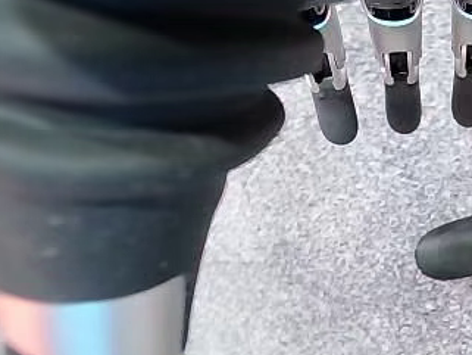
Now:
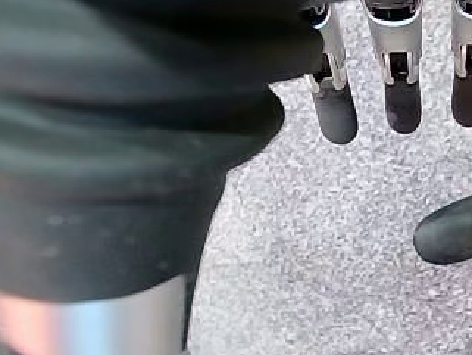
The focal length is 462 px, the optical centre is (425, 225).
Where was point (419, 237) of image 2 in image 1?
[421, 251]
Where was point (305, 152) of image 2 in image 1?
[316, 158]
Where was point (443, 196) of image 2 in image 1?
[447, 213]
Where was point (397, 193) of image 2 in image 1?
[403, 206]
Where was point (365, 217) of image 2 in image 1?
[369, 226]
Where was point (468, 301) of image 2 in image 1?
[463, 318]
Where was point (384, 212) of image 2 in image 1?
[388, 224]
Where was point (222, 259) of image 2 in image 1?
[224, 256]
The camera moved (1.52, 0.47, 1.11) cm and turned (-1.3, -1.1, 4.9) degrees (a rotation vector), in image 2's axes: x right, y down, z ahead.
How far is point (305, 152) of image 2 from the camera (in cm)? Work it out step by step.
Match in image 1: (316, 158)
Lens distortion: small
Without the rotation = (316, 158) rotated by (1.3, 1.1, -4.9) degrees = (319, 157)
Shift in x = 319 − 305 = 14 px
Pixels from centre = 319 − 425 = -106 px
Depth = (focal length × move right − pixels from centre × move ahead) / shift = (462 × 1.52 − (-106) × 1.11) / 14 = (702.24 − (-117.66)) / 14 = 819.9 / 14 = 58.6 cm
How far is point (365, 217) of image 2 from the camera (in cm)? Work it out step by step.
Match in image 1: (369, 226)
Lens distortion: small
Without the rotation = (369, 226) rotated by (1.3, 1.1, -4.9) degrees = (378, 220)
Shift in x = 378 − 365 = 13 px
Pixels from centre = 378 − 425 = -47 px
Depth = (focal length × move right − pixels from centre × move ahead) / shift = (462 × 1.52 − (-47) × 1.11) / 13 = (702.24 − (-52.17)) / 13 = 754.41 / 13 = 58.0 cm
